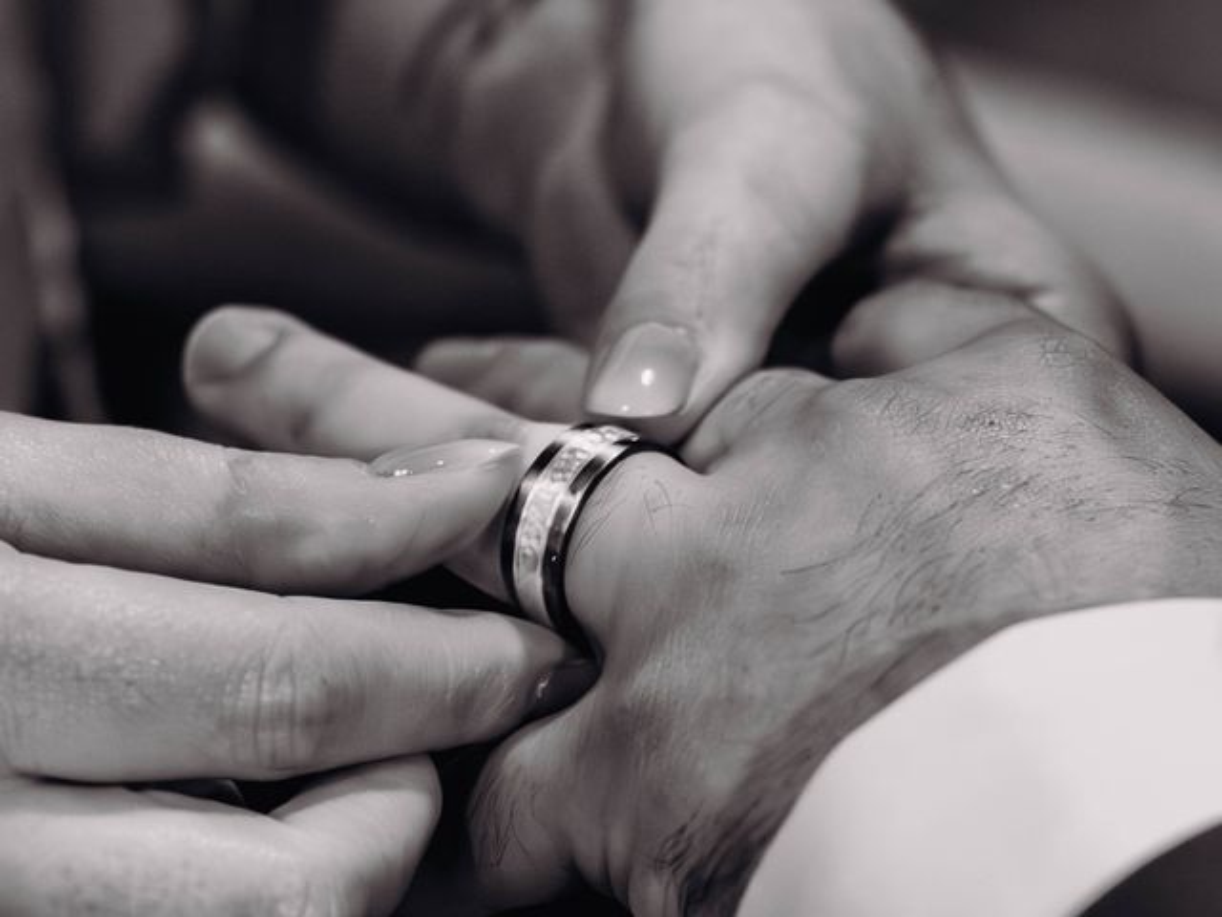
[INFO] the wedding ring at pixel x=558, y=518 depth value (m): 0.233
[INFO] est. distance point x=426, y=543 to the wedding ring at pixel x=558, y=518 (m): 0.014
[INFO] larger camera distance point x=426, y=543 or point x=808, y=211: point x=808, y=211
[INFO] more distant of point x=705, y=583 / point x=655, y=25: point x=655, y=25
